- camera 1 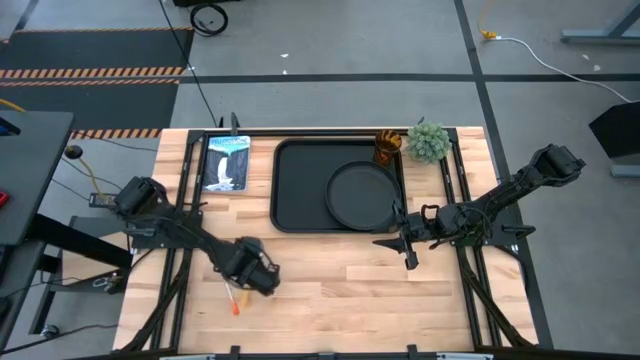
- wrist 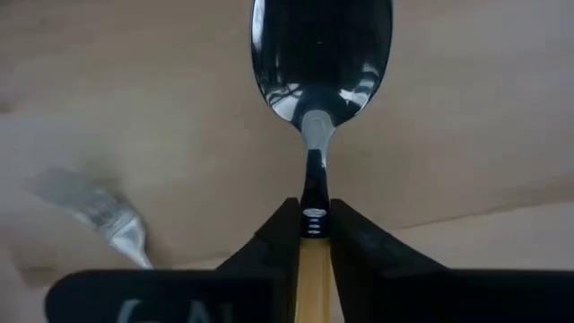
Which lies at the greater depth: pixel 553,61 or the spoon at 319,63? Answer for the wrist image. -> The more distant is pixel 553,61.
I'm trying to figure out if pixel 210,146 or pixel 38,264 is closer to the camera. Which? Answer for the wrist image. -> It's pixel 210,146.
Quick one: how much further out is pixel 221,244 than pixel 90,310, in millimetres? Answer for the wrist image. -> Roughly 110 mm.
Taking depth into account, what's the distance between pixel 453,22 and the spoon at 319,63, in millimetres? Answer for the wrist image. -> I'd say 61 mm.
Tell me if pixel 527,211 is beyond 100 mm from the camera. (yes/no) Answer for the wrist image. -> Yes
